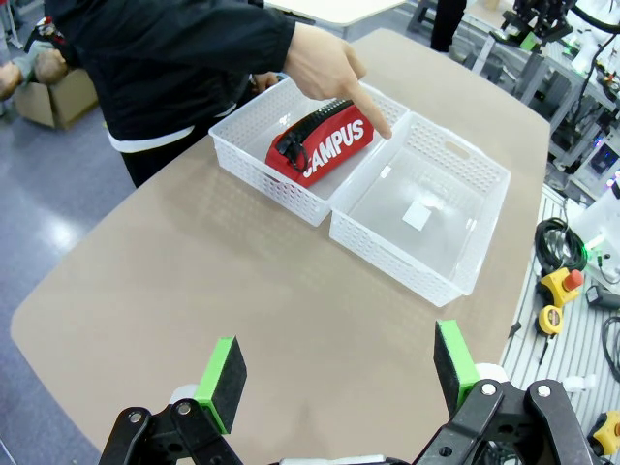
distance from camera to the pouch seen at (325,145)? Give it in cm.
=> 53.3 cm
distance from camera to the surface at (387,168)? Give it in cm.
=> 60.5 cm
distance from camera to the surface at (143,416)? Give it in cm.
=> 10.1 cm
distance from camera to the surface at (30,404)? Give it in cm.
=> 96.8 cm
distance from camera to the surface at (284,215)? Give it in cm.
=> 52.1 cm
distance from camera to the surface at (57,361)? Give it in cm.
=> 34.9 cm
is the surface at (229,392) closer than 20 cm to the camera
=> yes
